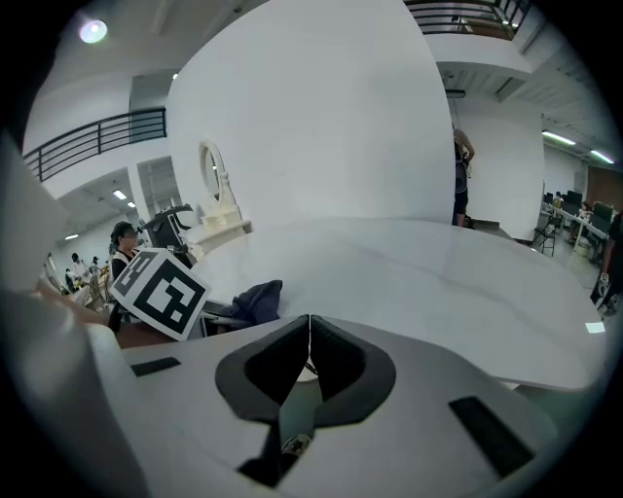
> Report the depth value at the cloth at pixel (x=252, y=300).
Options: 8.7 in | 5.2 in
8.7 in
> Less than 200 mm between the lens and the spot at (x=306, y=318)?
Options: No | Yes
Yes
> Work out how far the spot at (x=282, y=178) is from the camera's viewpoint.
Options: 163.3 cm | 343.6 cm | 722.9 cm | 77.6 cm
77.6 cm
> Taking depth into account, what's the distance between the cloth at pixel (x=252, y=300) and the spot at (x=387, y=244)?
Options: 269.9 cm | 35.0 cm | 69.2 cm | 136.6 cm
35.0 cm
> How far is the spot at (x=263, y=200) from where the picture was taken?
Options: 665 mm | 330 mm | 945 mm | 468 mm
945 mm
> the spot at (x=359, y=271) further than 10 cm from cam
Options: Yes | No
Yes
